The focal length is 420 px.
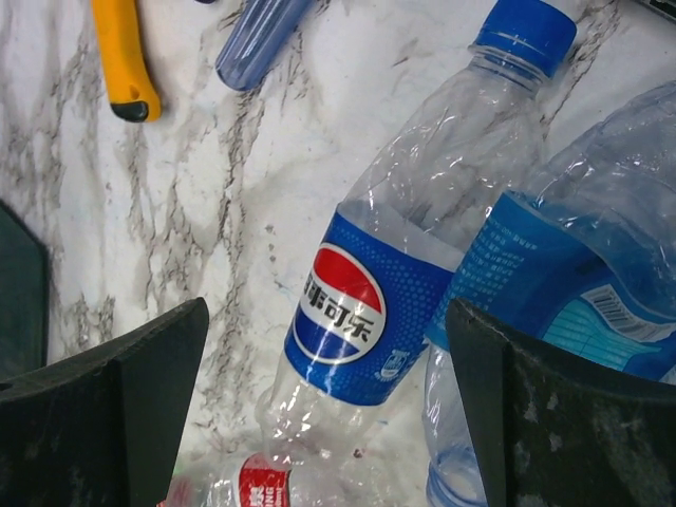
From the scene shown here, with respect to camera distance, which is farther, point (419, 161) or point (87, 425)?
point (419, 161)

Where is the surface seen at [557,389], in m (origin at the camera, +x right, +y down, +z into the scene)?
(0.038, 0.024, 0.073)

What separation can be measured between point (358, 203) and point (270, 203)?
0.294ft

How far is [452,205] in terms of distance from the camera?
0.568 feet

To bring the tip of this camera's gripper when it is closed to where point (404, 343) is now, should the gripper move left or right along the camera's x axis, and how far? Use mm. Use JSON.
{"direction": "right", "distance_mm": 32}

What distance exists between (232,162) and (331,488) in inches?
8.07

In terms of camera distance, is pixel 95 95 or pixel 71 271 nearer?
pixel 95 95

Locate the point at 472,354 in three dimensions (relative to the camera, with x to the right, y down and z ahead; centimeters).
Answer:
(3.8, 2.8, 12.0)

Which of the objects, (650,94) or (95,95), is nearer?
(650,94)

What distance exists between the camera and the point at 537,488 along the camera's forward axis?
0.081m

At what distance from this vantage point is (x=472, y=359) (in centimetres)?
12.0

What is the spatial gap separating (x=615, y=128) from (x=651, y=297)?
0.057 metres

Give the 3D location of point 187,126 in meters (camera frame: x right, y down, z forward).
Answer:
(-0.098, -0.083, 0.263)

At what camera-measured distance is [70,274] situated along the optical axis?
40.2 centimetres

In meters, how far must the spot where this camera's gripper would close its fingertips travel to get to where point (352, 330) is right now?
0.028

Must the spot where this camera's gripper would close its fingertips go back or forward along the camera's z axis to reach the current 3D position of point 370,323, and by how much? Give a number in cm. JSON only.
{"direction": "forward", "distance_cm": 2.0}

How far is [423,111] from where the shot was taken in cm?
18.2

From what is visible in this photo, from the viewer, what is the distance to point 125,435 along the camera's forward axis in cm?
9.4

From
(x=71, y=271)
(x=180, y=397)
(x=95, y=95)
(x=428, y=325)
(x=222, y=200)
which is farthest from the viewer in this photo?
(x=71, y=271)

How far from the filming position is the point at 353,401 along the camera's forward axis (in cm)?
18.6

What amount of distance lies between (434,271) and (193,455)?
0.324 meters

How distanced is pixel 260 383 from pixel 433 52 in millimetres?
236

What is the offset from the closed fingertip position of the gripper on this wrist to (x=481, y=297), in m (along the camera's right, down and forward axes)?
(0.057, -0.005, 0.002)

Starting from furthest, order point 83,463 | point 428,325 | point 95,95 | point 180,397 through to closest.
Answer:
1. point 95,95
2. point 428,325
3. point 180,397
4. point 83,463

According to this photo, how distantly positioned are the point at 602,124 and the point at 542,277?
0.060m

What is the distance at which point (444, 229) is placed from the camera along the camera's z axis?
171mm

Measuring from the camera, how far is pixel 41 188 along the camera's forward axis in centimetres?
38.6
